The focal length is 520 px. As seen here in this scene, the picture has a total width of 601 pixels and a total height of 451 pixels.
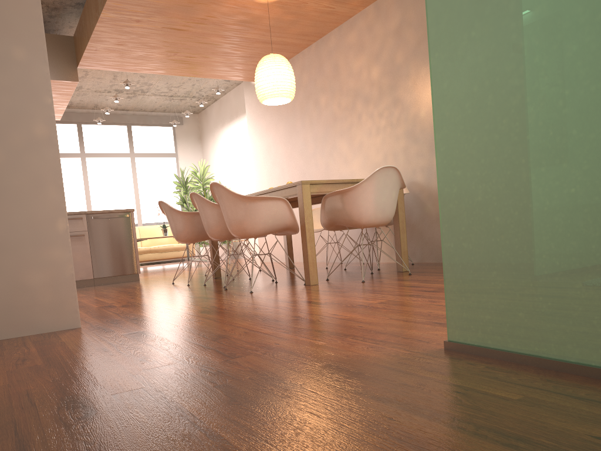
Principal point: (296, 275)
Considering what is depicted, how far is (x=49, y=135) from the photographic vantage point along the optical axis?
2.77m

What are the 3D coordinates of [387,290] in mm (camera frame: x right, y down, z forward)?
(578, 93, 3316)

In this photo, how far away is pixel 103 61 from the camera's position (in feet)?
21.6

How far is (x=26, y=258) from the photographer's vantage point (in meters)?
2.73

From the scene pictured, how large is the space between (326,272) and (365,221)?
51.0 inches

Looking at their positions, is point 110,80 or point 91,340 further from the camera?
point 110,80

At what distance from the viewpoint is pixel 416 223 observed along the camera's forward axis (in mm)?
5379

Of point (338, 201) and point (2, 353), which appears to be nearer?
point (2, 353)

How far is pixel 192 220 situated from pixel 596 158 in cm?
427

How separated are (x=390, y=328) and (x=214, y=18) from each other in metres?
4.78

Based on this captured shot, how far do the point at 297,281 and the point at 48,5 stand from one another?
4.78 m

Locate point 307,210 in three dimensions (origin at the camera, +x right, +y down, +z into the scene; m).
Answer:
(0.09, -0.50, 4.00)

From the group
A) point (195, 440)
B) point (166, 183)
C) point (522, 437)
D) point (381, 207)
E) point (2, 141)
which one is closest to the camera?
point (522, 437)

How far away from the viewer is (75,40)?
21.6ft

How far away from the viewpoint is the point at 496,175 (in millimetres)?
1431

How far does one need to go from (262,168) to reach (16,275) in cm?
578

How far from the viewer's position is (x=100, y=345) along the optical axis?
2282 millimetres

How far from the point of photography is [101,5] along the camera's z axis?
17.0 feet

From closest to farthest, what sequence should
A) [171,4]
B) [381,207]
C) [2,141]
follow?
1. [2,141]
2. [381,207]
3. [171,4]

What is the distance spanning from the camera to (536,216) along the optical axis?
52.7 inches

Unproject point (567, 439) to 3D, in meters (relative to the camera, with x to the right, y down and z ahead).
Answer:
(0.49, 0.29, 0.93)

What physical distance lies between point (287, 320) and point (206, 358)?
71cm

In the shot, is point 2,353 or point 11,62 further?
point 11,62
